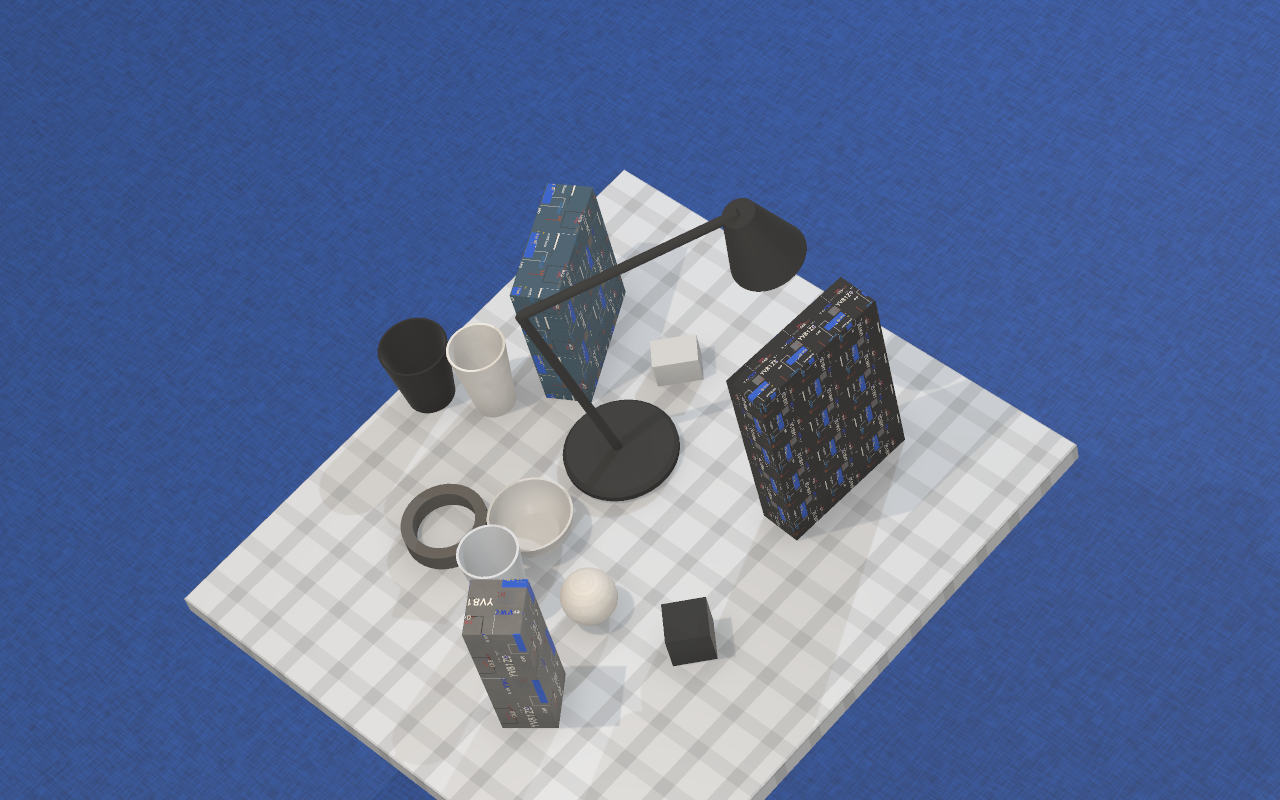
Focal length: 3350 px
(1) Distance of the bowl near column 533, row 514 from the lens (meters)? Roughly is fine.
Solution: It's roughly 4.0 m from the lens.
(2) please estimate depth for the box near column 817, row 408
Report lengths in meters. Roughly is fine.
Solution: About 3.7 m from the camera.
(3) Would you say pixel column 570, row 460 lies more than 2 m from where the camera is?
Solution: yes
